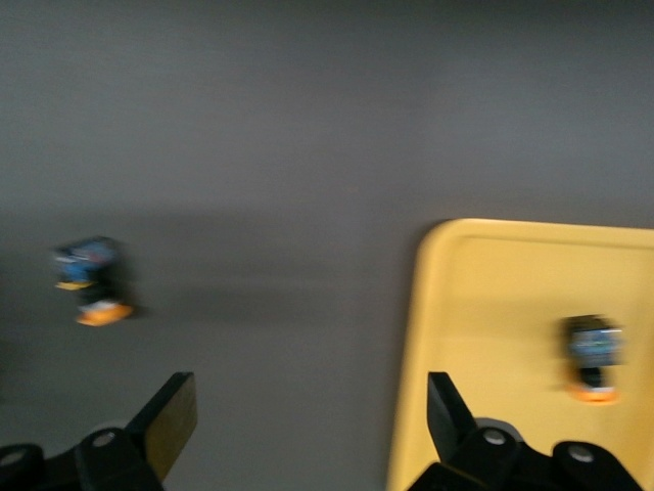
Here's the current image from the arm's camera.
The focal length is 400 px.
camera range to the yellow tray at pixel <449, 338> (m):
0.390
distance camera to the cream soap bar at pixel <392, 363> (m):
Not found.
